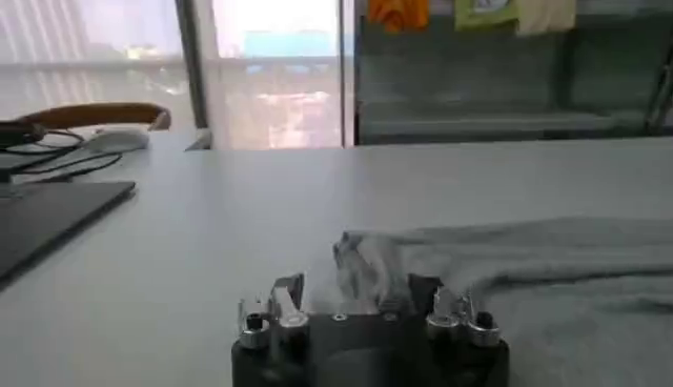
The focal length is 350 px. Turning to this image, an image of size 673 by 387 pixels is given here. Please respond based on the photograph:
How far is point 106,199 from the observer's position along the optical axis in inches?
14.96

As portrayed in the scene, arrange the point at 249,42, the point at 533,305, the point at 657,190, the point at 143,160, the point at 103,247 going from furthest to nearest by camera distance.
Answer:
the point at 249,42, the point at 143,160, the point at 657,190, the point at 103,247, the point at 533,305

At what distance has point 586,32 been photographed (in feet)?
4.45

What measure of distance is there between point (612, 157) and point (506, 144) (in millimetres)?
157

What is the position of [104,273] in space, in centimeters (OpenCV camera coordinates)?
(-18.2, 5.9, 26.9)

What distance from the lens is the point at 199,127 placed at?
1.73m

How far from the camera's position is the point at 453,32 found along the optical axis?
4.612 feet

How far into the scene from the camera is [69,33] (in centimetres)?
157.6

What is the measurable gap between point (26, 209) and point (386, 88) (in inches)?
52.33

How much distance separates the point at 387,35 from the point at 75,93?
1512 millimetres

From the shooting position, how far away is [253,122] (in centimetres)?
173.4

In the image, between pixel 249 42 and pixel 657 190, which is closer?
pixel 657 190

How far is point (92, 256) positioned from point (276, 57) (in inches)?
59.33

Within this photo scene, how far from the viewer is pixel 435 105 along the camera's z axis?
1424 millimetres

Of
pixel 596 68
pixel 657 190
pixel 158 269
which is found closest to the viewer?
pixel 158 269

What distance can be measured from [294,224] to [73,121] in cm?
161.8

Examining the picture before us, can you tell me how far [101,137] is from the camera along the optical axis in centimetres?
62.9

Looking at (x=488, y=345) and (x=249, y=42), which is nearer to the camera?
(x=488, y=345)

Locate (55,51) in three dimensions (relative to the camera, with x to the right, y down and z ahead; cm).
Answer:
(-131.2, -68.2, 160.0)

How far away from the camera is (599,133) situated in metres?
1.29

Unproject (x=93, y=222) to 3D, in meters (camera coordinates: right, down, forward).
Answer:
(-0.251, 0.025, 0.353)

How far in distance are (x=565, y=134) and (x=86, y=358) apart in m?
1.72
